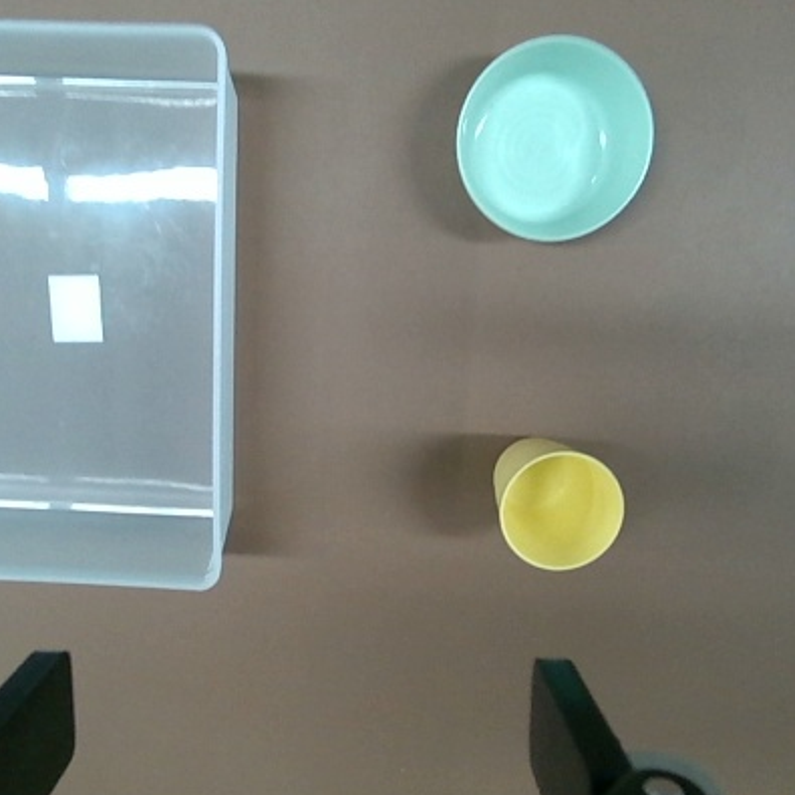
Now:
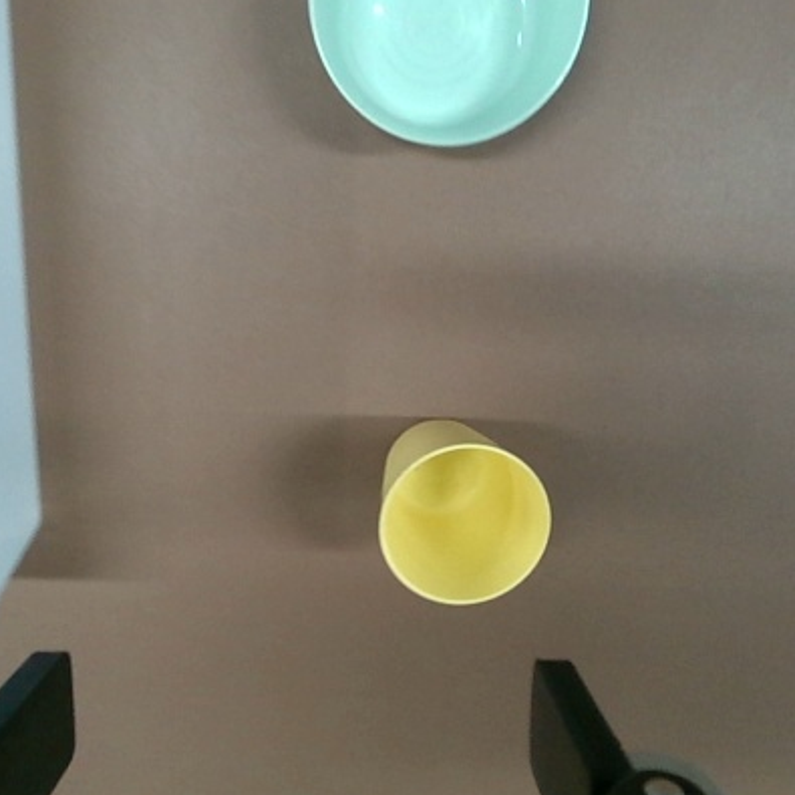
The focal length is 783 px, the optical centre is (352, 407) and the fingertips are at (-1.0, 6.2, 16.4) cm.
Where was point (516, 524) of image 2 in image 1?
[595, 514]
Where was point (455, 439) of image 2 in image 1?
[549, 450]
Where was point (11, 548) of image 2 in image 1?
[227, 524]
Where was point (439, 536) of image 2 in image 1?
[536, 526]
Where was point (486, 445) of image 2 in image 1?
[573, 453]
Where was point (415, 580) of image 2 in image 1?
[523, 553]
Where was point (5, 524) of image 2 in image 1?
[225, 505]
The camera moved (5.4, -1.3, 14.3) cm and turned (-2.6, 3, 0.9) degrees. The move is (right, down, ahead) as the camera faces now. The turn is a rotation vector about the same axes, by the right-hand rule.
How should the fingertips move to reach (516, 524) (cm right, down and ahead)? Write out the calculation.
Match in image 1: (595, 514)
Lens distortion: small
With the camera's turn undone = (595, 514) rotated by (2.6, -3, -0.9) degrees = (551, 473)
Disparity in y = 473 − 524 = -51 px
Pixels from centre = 473 − 407 = 66 px
Depth = (focal length × move down − pixels from centre × move ahead) / disparity = (783 × (-1.3) − 66 × 14.3) / (-51) = (-1017.9 − 943.8) / (-51) = -1961.7 / (-51) = 38.5 cm
Right of the camera = (x − centre x) × depth / focal length = (516 − 352) × 38.5 / 783 = 8.1 cm
Down from the camera = (y − centre y) × depth / focal length = (524 − 407) × 38.5 / 783 = 5.8 cm
Offset = (right, down, depth) − fingertips = (8.1, 5.8, 38.5) − (-1.0, 6.2, 16.4) = (9.1, -0.4, 22.1) cm
Between the fingers? no
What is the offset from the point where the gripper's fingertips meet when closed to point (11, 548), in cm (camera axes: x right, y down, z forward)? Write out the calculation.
Match in image 1: (227, 524)
Lens distortion: small
With the camera's turn undone = (227, 524) rotated by (2.6, -3, -0.9) degrees = (187, 491)
Disparity in x = 187 − 11 = 176 px
Pixels from centre = 187 − 352 = -165 px
Depth = (focal length × move right − pixels from centre × move ahead) / disparity = (783 × 5.4 − (-165) × 14.3) / 176 = (4228.2 − (-2359.5)) / 176 = 6587.7 / 176 = 37.4 cm
Right of the camera = (x − centre x) × depth / focal length = (11 − 352) × 37.4 / 783 = -16.3 cm
Down from the camera = (y − centre y) × depth / focal length = (548 − 407) × 37.4 / 783 = 6.7 cm
Offset = (right, down, depth) − fingertips = (-16.3, 6.7, 37.4) − (-1.0, 6.2, 16.4) = (-15.3, 0.5, 21.0) cm
Between the fingers? no
